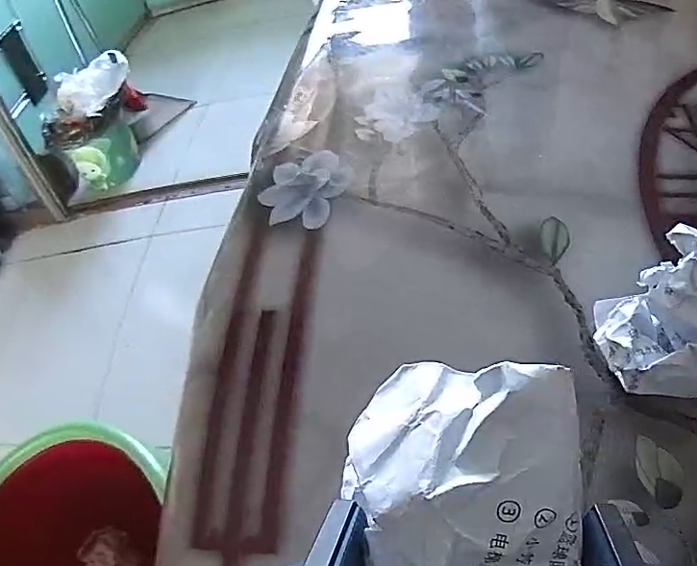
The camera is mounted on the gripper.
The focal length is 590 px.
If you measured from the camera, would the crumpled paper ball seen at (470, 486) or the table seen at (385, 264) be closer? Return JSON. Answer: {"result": "crumpled paper ball"}
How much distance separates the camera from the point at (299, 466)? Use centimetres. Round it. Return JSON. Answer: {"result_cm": 24}
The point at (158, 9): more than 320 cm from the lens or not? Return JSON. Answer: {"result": false}
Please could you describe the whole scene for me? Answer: A gripper is at a piece of crumpled printed paper over a table with a floral covering, and more crumpled paper lies to the right. On the left is a pale tiled floor with a round, green-rimmed container that is red inside. Further back, past a doorway, a green bin or bucket has white plastic bags piled on top.
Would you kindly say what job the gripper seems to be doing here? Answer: It seems to be picking up crumpled paper, perhaps to clear it away.
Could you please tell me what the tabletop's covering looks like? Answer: It is a glossy, pale covering decorated with flowers, branches and dark red line patterns.
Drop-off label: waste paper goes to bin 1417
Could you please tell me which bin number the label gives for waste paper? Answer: Bin 1417
